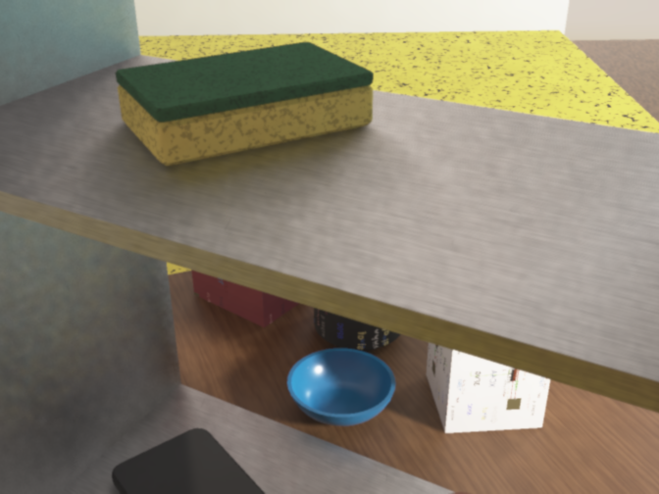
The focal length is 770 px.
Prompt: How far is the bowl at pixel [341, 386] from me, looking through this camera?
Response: about 60.6 centimeters

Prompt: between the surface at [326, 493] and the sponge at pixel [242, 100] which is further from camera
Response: the surface at [326, 493]

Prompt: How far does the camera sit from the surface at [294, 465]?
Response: about 52.4 centimeters

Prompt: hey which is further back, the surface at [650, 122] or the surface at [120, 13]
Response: the surface at [650, 122]

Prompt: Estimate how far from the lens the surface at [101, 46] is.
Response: about 44.3 centimeters

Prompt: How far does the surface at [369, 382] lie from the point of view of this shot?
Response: about 60.2 centimeters

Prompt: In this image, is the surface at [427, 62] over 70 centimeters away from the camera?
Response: yes

